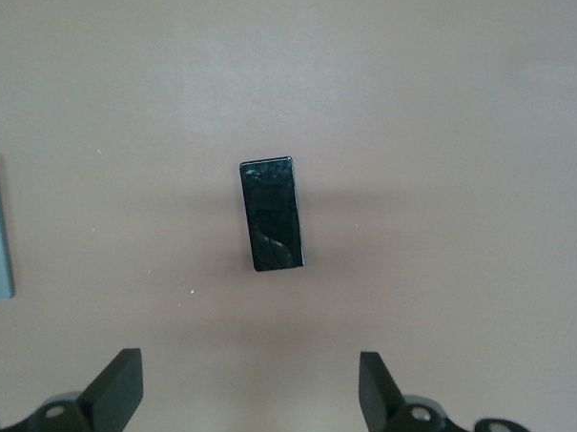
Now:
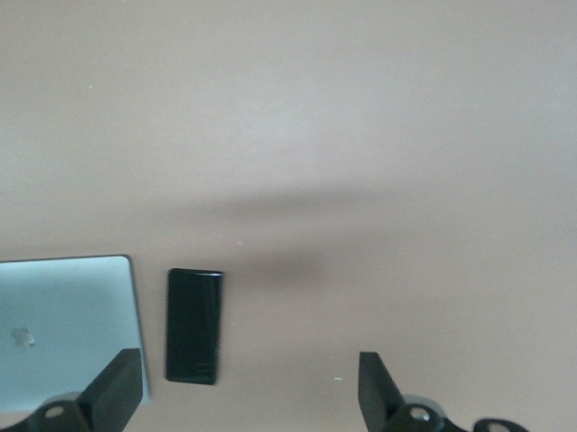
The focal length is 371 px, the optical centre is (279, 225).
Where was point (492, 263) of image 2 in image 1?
[334, 196]
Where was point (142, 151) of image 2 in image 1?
[1, 50]
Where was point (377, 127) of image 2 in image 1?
[230, 52]
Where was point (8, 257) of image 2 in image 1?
out of view
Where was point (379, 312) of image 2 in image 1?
[227, 232]
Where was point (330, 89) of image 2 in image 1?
[186, 9]
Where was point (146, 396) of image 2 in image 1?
[7, 294]
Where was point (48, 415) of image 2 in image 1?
on the gripper
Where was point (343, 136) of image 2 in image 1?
[198, 58]
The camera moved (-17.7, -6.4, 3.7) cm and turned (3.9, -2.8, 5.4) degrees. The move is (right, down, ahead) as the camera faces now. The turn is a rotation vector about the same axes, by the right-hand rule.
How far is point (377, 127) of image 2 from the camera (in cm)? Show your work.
Match in image 1: (230, 52)
Lens distortion: small
Without the rotation = (230, 52) rotated by (-3.9, 2.8, -5.4) degrees = (235, 87)
Disparity in x = 235 − 377 = -142 px
Pixels from centre = 235 − 279 = -44 px
Depth = (focal length × move right − pixels from centre × move ahead) / disparity = (371 × (-17.7) − (-44) × 3.7) / (-142) = (-6566.7 − (-162.8)) / (-142) = -6403.9 / (-142) = 45.1 cm
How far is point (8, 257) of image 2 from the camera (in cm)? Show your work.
Match in image 1: out of view, so can't triangulate
Estimated depth ≈ 47.9 cm
